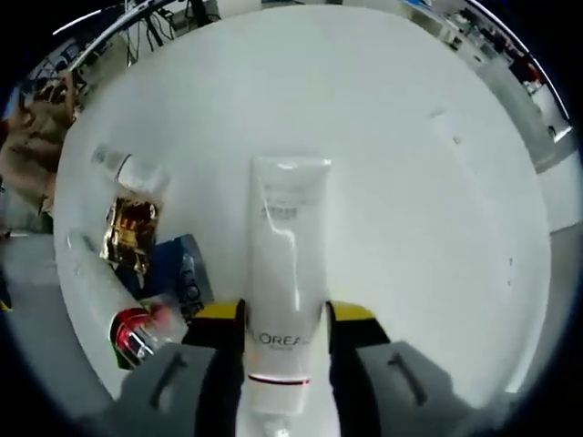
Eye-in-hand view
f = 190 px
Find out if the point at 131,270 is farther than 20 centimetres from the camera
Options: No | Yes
No
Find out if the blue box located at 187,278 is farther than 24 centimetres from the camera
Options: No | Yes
No
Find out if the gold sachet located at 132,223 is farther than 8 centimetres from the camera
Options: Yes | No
Yes
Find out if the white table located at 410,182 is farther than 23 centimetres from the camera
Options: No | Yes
No
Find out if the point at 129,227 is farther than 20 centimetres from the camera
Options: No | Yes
No
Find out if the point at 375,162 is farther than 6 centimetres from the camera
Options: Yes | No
Yes
